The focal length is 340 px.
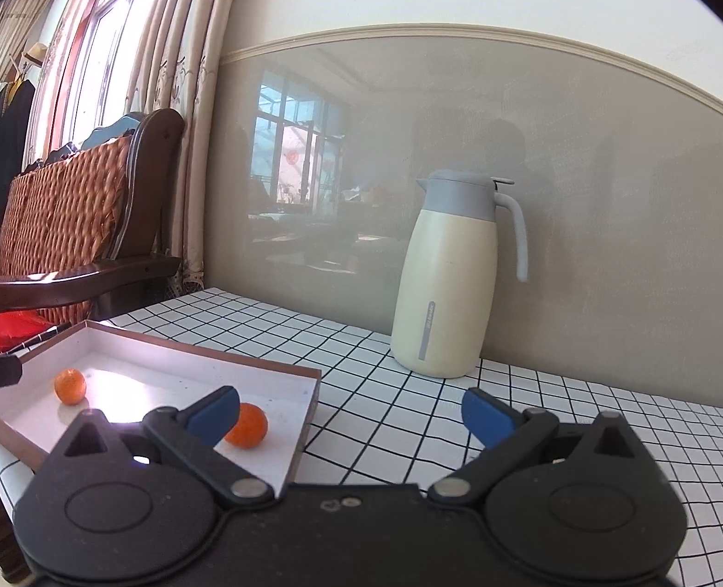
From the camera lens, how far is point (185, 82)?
0.62 metres

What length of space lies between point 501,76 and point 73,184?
105.9 cm

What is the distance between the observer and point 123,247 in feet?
1.92

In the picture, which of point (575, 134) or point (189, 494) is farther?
point (575, 134)

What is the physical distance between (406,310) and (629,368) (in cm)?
41.9

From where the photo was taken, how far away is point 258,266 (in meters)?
0.70

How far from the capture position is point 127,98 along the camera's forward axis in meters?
0.68

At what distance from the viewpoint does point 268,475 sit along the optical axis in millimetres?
246

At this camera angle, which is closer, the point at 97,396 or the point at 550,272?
the point at 97,396

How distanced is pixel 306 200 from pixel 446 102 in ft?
1.03

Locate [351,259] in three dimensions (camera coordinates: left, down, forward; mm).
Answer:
(19, -61, 620)

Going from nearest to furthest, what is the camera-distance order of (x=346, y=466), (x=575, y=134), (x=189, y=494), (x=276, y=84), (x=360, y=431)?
(x=189, y=494) → (x=346, y=466) → (x=360, y=431) → (x=575, y=134) → (x=276, y=84)

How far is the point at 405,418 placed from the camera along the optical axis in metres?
0.36

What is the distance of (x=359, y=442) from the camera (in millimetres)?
311

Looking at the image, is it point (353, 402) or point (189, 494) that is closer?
point (189, 494)

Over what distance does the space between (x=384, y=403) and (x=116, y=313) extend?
0.56 metres

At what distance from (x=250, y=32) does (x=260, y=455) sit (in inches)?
33.78

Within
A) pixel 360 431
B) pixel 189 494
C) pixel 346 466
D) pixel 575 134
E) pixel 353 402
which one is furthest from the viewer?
pixel 575 134

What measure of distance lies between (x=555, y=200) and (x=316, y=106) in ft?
1.51

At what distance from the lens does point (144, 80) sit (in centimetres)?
64.0

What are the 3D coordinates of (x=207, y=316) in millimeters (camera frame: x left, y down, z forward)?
(267, 38, 558)

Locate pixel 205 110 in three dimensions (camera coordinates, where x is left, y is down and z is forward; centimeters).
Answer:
(34.6, -41.5, 63.8)

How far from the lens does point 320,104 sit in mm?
585
